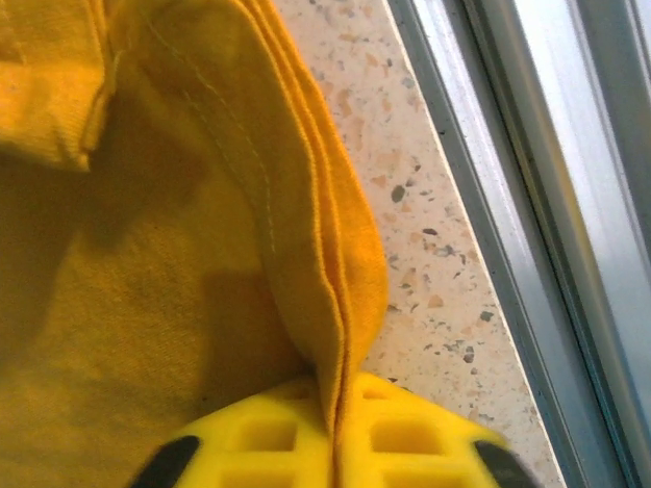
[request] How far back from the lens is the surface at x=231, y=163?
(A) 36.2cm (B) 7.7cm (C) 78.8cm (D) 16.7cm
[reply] (B)
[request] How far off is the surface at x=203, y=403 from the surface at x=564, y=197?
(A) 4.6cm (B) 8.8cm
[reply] (B)
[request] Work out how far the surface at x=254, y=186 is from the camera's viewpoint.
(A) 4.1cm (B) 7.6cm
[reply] (B)
